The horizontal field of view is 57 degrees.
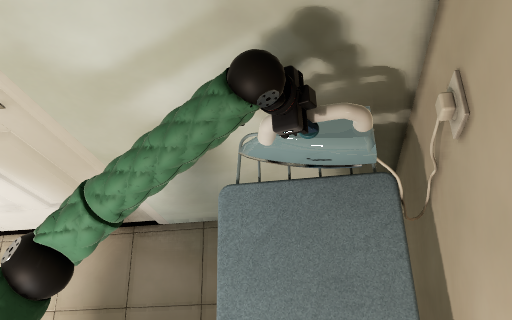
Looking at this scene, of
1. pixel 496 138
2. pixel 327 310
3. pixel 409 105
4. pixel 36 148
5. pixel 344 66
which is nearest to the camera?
pixel 496 138

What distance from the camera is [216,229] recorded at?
1.91 metres

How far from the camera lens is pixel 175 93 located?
1078mm

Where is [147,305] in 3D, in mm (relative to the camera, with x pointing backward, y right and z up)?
(-1827, -423, -567)

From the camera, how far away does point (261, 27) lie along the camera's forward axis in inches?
34.73

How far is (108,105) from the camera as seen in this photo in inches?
44.07

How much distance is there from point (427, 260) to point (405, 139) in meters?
0.34

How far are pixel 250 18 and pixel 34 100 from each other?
1.875ft

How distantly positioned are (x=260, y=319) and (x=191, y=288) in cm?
99.4

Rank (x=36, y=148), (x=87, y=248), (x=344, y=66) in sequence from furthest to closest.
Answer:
(x=36, y=148), (x=344, y=66), (x=87, y=248)

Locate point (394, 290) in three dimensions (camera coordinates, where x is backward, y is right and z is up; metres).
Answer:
(-0.870, 0.257, -0.242)

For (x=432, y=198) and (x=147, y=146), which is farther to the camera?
(x=432, y=198)

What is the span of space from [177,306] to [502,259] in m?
1.40

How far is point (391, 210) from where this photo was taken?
0.94 m

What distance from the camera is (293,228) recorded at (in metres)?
0.95

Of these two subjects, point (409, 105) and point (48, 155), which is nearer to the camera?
point (409, 105)

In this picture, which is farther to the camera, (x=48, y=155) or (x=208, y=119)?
(x=48, y=155)

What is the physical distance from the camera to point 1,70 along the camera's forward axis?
38.90 inches

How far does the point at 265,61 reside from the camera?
669 millimetres

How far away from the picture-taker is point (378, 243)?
35.89 inches

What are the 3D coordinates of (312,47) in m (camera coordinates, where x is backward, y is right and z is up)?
(-0.938, 0.113, 0.225)

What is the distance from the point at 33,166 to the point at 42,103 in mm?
440

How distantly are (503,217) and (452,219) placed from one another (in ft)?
0.85
